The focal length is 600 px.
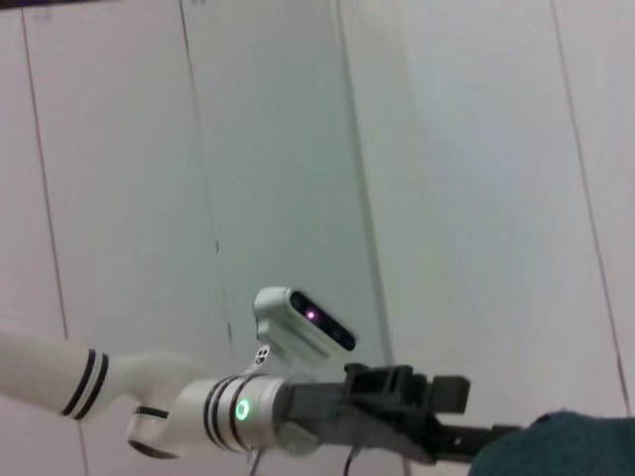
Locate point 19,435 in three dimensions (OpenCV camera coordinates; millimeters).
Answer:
(-645, 416, 1283)

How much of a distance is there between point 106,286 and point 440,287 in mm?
752

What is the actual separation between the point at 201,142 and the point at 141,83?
0.195m

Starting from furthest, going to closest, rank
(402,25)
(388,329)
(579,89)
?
1. (388,329)
2. (402,25)
3. (579,89)

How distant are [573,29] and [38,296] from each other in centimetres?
118.2

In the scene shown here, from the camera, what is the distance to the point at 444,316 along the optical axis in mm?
1019

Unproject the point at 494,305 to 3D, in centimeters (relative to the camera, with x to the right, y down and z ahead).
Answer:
(24.0, 9.3, 85.1)

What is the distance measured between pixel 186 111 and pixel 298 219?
14.23 inches

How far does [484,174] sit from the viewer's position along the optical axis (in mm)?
834

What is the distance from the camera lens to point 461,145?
0.885 m

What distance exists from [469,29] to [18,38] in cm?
108.3

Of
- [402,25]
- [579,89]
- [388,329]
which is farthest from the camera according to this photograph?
[388,329]

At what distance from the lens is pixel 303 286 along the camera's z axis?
135.4 centimetres

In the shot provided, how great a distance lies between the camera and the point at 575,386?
70.6cm

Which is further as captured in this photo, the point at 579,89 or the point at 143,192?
the point at 143,192

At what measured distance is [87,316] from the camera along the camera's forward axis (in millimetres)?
1332

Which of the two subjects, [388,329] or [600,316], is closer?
[600,316]

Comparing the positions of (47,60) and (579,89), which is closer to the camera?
(579,89)

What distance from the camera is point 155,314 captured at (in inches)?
52.65

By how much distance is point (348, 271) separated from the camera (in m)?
1.361

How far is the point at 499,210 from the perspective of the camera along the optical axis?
0.809 metres

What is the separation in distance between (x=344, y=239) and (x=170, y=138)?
464mm

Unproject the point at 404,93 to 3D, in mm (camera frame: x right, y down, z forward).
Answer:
(142, -260, 1070)
